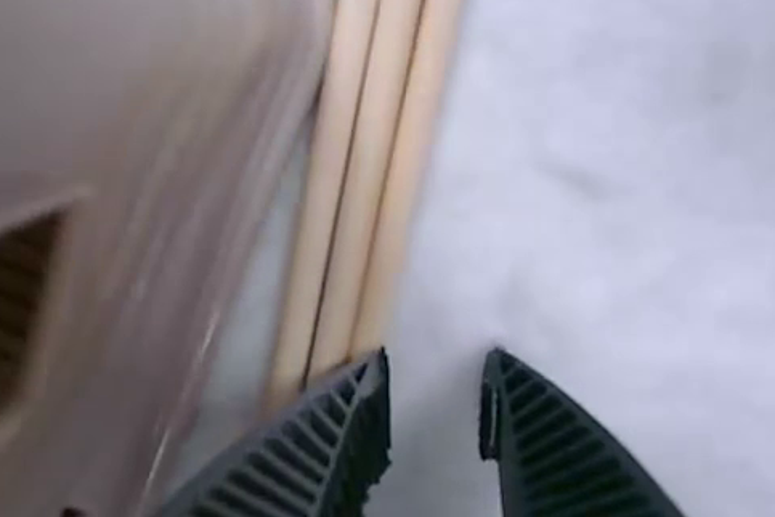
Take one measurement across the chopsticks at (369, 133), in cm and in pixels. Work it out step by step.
Real span ≈ 1.8 cm
Endpoints: (316, 122), (429, 147)
Apparent span = √((429 − 316)² + (147 − 122)²) = 116 px
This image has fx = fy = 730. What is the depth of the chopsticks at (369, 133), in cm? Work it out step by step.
Distance from the camera = focal length × real span / apparent span = 730 × 1.8 / 116 = 11.3 cm
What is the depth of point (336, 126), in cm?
11.4
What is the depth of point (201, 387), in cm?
13.8
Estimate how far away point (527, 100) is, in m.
0.109
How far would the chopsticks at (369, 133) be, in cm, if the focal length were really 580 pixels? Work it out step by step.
Distance from the camera = focal length × real span / apparent span = 580 × 1.8 / 116 = 9.0 cm
